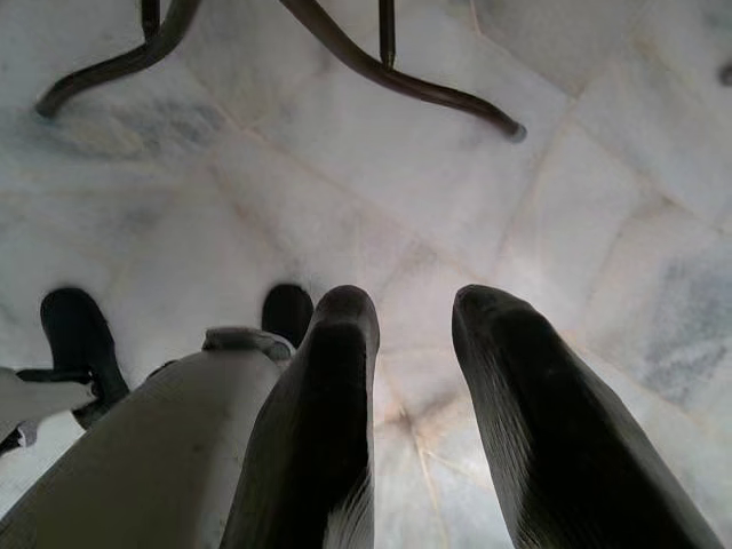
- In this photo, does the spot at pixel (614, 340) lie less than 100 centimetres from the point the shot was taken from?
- Yes.
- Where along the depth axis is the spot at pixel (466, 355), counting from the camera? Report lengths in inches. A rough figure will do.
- 4 inches.
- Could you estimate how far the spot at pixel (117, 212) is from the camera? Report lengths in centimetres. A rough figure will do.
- 62 centimetres.
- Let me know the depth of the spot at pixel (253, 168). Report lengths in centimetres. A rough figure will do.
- 64 centimetres.
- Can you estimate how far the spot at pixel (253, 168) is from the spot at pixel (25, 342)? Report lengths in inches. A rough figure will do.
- 15 inches.
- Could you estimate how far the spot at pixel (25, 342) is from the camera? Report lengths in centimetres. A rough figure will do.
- 62 centimetres.
